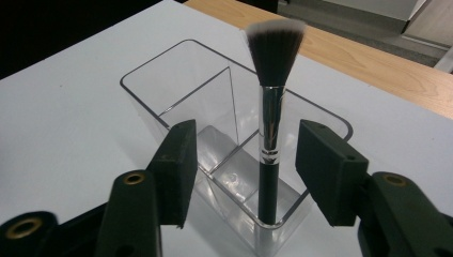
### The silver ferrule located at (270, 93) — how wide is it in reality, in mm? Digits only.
10

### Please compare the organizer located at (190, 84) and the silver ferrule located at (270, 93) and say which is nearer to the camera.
silver ferrule

